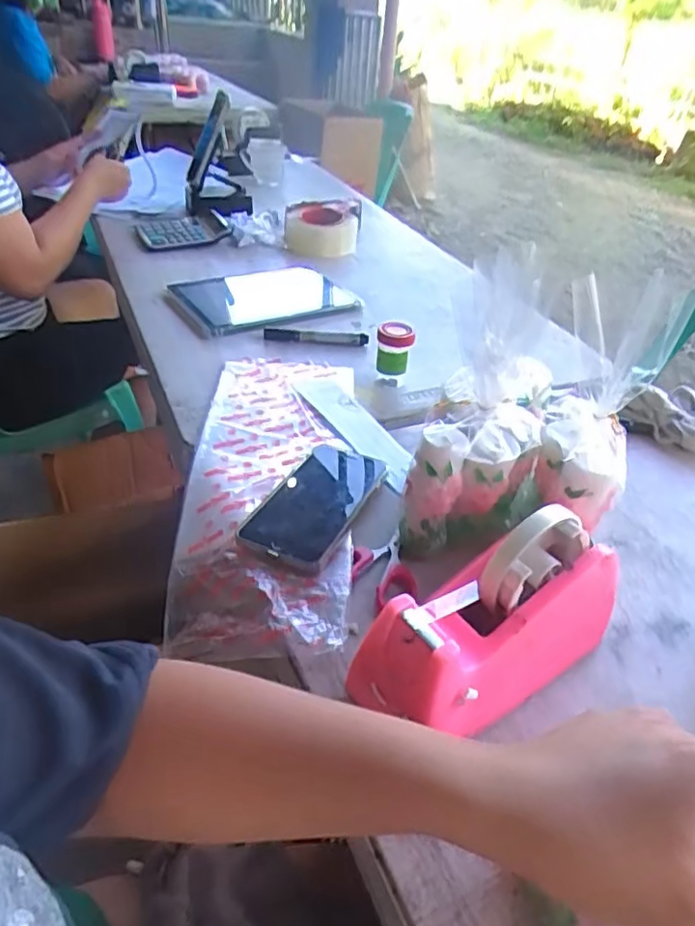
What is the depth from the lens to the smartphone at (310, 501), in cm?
54.3
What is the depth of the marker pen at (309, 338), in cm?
80.9
